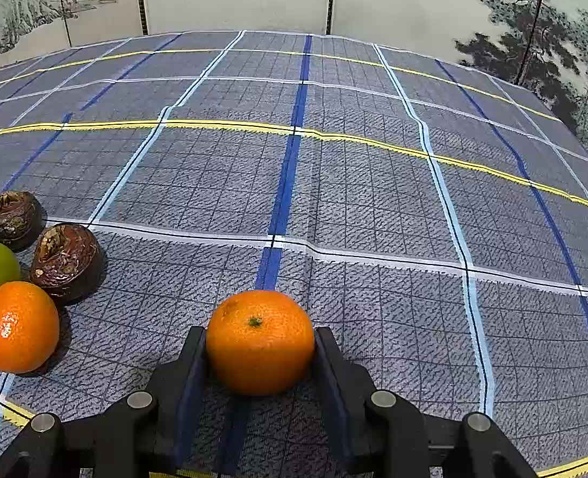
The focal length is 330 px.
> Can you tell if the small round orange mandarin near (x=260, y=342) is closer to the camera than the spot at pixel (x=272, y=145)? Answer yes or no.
Yes.
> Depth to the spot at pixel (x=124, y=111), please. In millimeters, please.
251 millimeters.
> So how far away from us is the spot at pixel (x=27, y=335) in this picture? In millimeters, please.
88 millimeters.
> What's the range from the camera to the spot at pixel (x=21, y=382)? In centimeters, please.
9.6 centimeters.
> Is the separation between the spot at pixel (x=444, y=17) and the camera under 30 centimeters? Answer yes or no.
No.
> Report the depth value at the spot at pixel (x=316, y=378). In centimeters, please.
10.0 centimeters.
